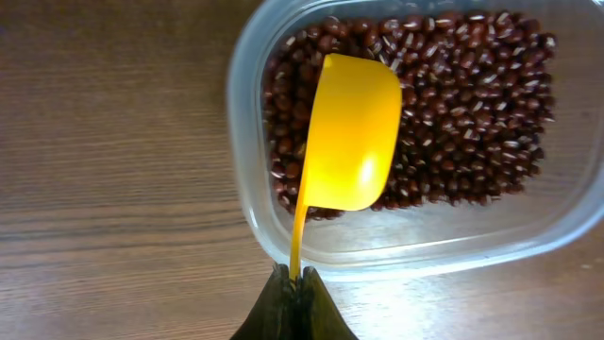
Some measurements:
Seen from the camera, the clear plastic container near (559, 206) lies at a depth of 22.3 cm.
